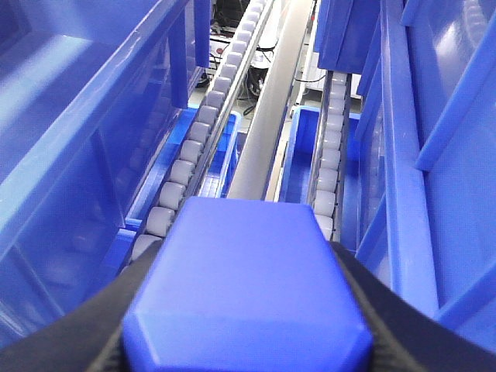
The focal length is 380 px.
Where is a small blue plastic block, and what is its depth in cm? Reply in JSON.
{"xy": [245, 291], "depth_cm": 7.7}
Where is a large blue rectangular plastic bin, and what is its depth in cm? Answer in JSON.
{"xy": [85, 160], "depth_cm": 27.6}
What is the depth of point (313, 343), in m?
0.066
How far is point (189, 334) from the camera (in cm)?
6.5
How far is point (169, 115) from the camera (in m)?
0.476
